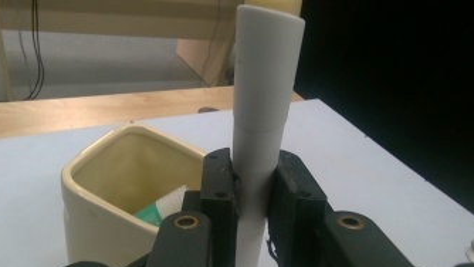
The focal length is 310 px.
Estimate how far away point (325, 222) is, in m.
0.07
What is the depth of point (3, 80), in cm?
136.7
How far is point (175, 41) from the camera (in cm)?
233.5
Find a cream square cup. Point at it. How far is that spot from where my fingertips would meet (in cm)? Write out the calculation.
Where the fingertips would meet: pixel (244, 176), depth ≈ 11.2 cm
Cream square cup: pixel (138, 162), depth ≈ 24.4 cm
Ahead = object depth - fingertip depth = 24.4 - 11.2 = 13.2 cm
Right of the fingertips ≈ -7.2 cm
Down from the fingertips ≈ -0.8 cm
Straight-line distance = √(ahead² + right² + down²) = √(13.2² + (-7.2)² + (-0.8)²) = 15.1 cm
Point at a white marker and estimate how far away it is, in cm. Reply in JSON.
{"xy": [270, 29], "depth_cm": 7.1}
